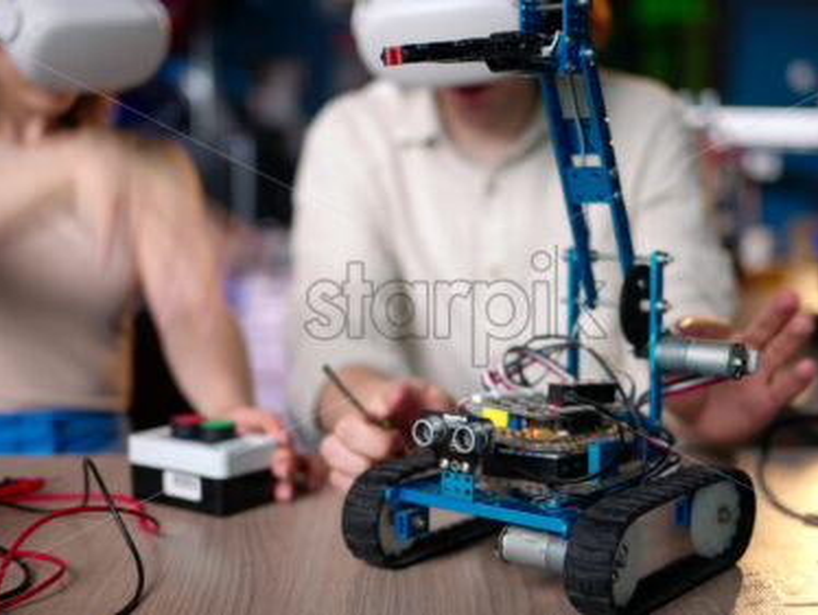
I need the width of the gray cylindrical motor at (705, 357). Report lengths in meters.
0.023 m.

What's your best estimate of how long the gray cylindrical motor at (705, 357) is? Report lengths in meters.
0.071 m.

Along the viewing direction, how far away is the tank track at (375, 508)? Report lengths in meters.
1.094 m.

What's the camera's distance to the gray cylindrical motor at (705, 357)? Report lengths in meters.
1.061 m.

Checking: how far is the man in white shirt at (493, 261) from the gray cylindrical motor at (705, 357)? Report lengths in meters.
0.558 m.

